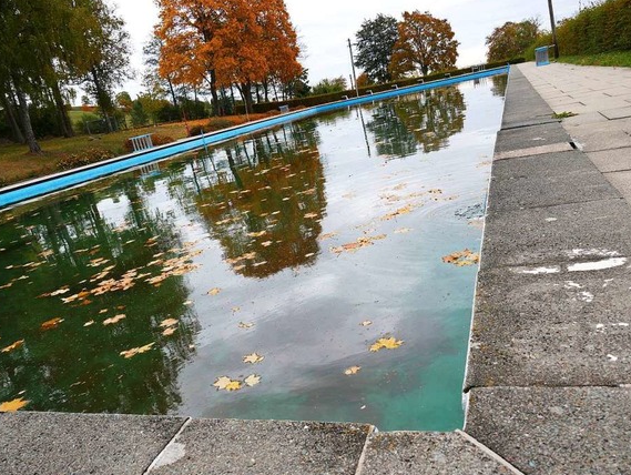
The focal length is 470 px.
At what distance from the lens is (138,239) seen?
6226 millimetres

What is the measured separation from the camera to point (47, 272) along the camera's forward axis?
5.50 m

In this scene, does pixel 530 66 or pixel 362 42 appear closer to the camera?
pixel 530 66

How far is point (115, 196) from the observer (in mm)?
10731

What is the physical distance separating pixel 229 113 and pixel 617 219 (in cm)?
4665

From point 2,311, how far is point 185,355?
268cm

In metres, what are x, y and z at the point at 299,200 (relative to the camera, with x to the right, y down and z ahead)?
(-0.22, -0.52, 6.55)

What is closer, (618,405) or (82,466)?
(618,405)

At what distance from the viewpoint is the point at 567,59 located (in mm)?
26980

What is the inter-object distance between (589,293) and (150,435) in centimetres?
201

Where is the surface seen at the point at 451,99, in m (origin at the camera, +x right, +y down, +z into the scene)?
(5.74, -5.82, 20.07)

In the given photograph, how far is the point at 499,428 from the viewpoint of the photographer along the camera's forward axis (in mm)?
1469

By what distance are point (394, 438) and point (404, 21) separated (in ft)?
221

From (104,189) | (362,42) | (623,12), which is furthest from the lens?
(362,42)

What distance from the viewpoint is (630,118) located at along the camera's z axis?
6433 mm

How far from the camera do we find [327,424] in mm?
1710

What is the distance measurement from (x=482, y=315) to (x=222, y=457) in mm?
1304

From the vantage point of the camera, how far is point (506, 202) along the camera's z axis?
149 inches

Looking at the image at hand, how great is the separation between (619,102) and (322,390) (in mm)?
8043

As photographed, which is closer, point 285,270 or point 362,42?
point 285,270

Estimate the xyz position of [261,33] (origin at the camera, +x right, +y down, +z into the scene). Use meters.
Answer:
(-4.13, -15.37, 35.60)

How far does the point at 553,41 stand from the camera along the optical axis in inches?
1326

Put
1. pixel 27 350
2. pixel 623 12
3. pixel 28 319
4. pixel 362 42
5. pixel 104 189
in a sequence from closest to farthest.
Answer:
pixel 27 350 → pixel 28 319 → pixel 104 189 → pixel 623 12 → pixel 362 42
